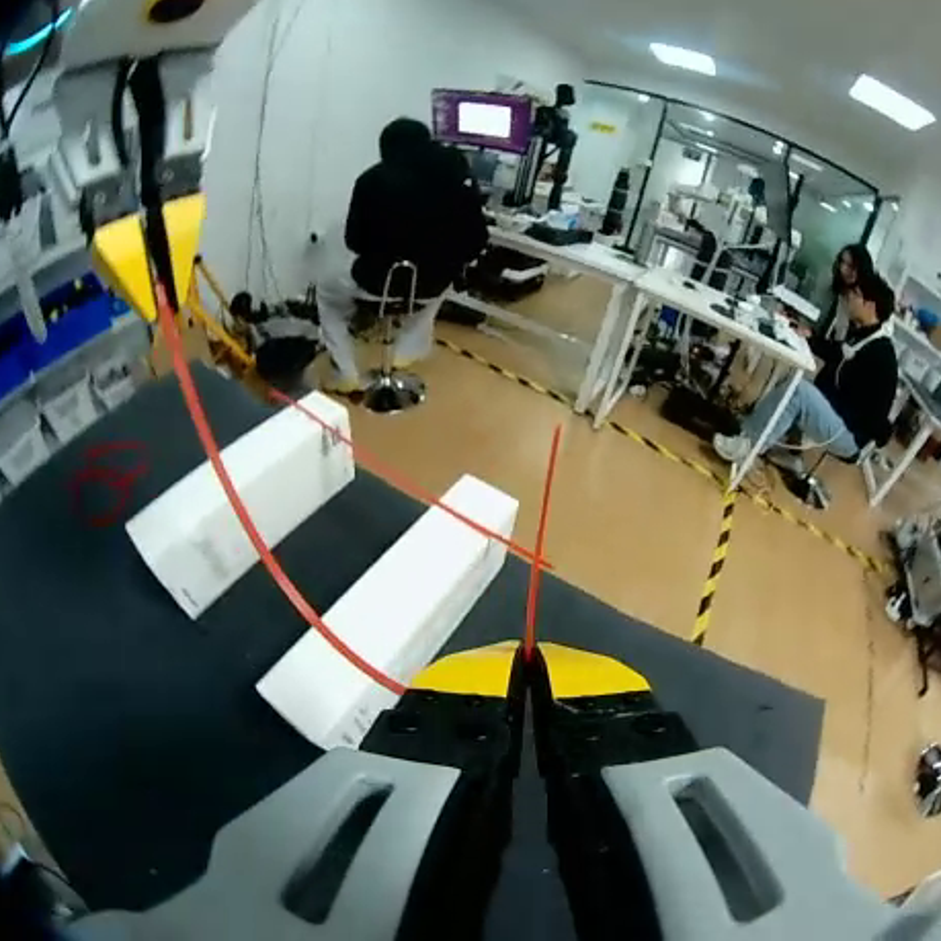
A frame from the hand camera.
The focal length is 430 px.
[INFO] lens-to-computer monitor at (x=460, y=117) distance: 177.9 cm
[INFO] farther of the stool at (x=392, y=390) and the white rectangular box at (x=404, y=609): the stool
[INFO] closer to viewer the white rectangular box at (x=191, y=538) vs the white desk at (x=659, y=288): the white rectangular box
